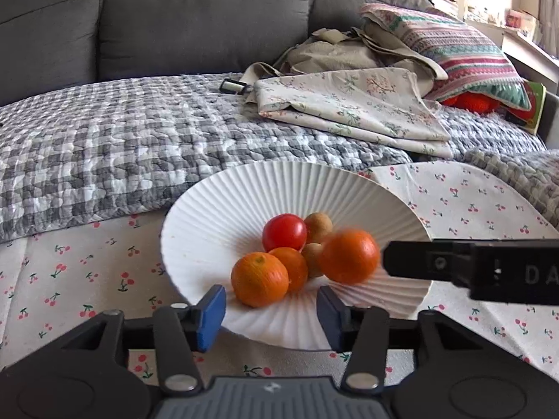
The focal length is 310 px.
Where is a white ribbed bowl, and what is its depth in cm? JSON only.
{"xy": [216, 222], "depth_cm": 26.5}
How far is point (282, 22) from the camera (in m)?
0.700
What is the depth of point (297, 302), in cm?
21.2
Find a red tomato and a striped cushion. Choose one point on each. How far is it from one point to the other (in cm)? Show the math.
Red tomato: at (285, 229), depth ≈ 24.8 cm
Striped cushion: at (476, 65), depth ≈ 49.8 cm
Gap across the image ≈ 55.4 cm
Depth gap = 49.8 − 24.8 = 25.0 cm
Total distance = √(gap across the image² + depth gap²) = √(55.4² + 25.0²) = 60.8 cm
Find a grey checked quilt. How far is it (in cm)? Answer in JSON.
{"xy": [108, 149], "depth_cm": 30.2}
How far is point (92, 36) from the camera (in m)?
0.608
